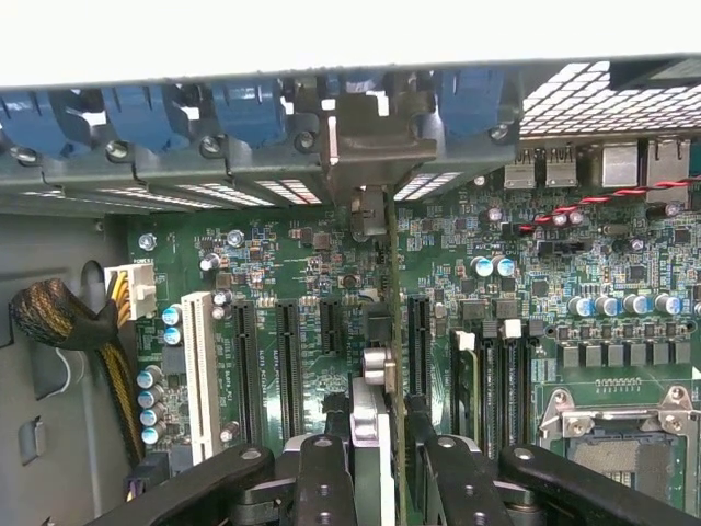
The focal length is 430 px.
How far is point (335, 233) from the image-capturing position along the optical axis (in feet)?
0.658

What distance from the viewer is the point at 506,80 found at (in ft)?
0.269

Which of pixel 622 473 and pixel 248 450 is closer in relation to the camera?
pixel 248 450

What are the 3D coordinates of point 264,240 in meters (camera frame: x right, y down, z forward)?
(-0.040, -0.013, 0.201)

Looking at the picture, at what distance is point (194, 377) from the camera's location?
0.193m

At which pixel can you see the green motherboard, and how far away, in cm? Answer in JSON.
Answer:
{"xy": [296, 274], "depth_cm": 20.2}

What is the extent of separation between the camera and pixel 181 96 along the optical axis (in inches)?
3.30

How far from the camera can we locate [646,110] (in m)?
0.131

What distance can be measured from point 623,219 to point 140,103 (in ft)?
0.674

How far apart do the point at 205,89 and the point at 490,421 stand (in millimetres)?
187

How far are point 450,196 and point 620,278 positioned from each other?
89mm

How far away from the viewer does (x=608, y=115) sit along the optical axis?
0.137m

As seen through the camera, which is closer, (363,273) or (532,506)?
(532,506)

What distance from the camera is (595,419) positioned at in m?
0.202

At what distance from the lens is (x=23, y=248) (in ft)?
0.485

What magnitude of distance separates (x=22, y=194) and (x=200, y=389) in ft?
0.375

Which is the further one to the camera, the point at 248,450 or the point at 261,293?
the point at 261,293

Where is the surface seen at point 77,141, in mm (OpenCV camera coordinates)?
(-54, -25, 84)
